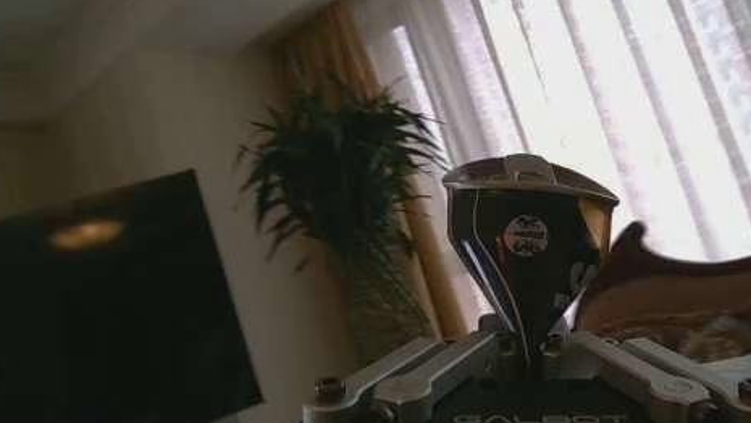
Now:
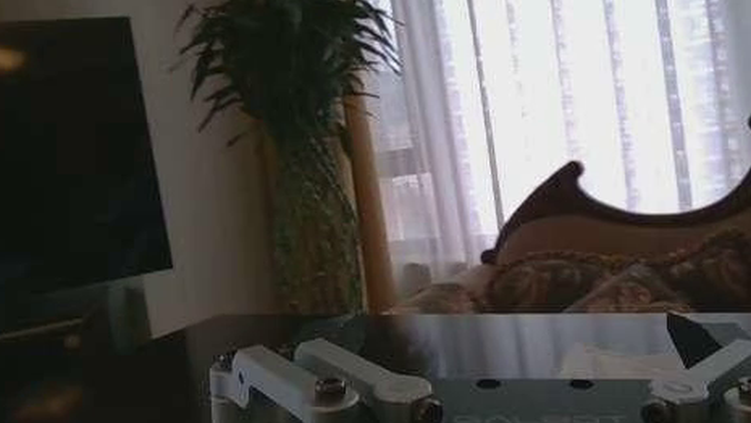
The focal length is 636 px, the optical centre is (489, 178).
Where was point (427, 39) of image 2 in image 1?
[471, 133]
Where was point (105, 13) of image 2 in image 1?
[174, 170]
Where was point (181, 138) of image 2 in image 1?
[257, 272]
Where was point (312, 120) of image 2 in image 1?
[371, 231]
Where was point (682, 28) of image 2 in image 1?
[720, 72]
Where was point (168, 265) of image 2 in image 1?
[259, 399]
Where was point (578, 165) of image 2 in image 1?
[641, 225]
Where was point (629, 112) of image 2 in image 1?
[684, 163]
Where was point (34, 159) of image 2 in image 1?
[124, 315]
